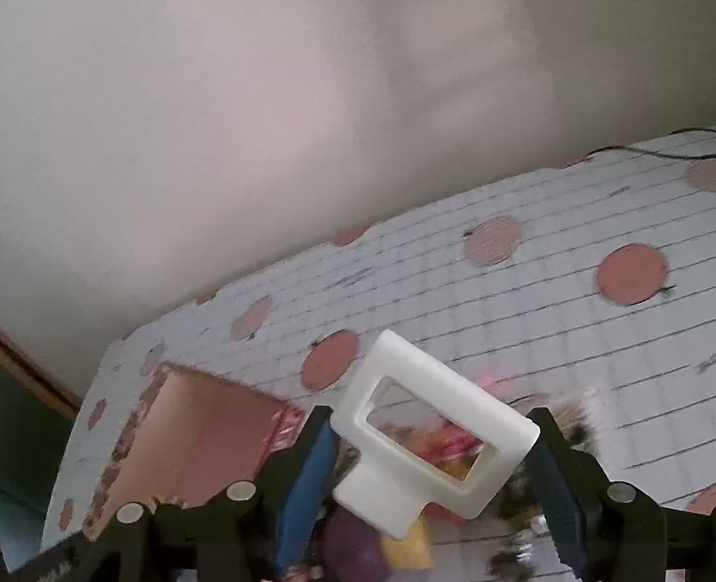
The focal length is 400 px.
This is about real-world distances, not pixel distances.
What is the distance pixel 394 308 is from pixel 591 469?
32.0 centimetres

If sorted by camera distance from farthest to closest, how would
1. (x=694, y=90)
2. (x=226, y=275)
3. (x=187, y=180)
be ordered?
(x=226, y=275)
(x=187, y=180)
(x=694, y=90)

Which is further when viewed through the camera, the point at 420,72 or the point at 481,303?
the point at 420,72

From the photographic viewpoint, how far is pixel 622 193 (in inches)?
12.96

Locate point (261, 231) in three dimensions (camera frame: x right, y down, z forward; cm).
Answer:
(-15.6, -9.4, 62.3)

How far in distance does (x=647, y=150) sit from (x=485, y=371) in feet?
1.072

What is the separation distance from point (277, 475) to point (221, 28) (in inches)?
19.93

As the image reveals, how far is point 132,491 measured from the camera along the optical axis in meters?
0.348

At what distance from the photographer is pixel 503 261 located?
1.167 feet

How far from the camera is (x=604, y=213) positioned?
32.6 cm

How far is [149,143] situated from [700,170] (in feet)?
2.387

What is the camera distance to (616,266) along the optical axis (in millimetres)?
283

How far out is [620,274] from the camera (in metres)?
0.277

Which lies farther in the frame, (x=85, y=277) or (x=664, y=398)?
(x=85, y=277)

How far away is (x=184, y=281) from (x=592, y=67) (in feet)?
2.488

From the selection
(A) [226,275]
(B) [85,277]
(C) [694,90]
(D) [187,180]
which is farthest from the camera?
(B) [85,277]

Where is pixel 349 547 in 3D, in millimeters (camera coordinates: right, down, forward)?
(-11, 151, 201)

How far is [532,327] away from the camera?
0.293m

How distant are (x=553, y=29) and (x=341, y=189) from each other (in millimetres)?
352

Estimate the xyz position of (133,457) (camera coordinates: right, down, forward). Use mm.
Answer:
(-253, 173, 357)

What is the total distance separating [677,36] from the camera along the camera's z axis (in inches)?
11.30

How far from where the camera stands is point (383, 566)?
19.5 centimetres
